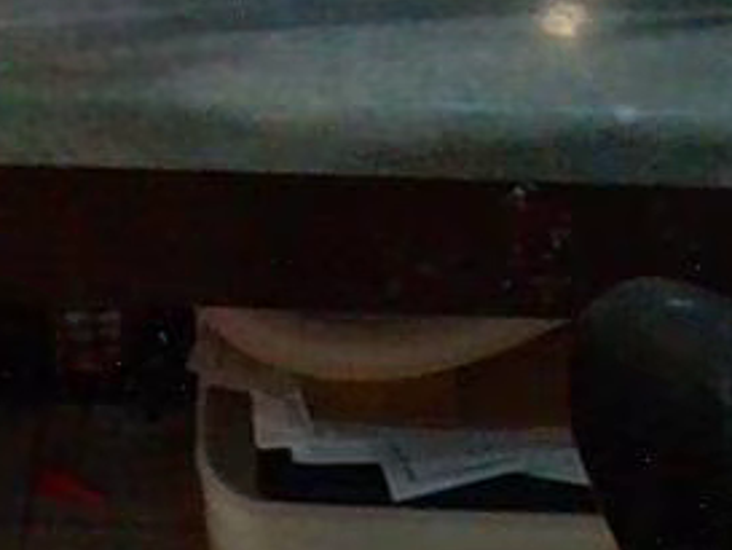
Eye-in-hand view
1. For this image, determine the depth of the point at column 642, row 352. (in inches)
4in.
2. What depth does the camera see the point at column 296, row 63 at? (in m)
The camera is 0.18m from the point at column 296, row 63.
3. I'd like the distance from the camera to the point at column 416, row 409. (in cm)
Around 67cm.
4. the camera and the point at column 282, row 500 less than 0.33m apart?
no
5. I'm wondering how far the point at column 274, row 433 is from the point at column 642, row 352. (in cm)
About 58cm apart.
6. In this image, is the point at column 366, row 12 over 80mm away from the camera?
yes
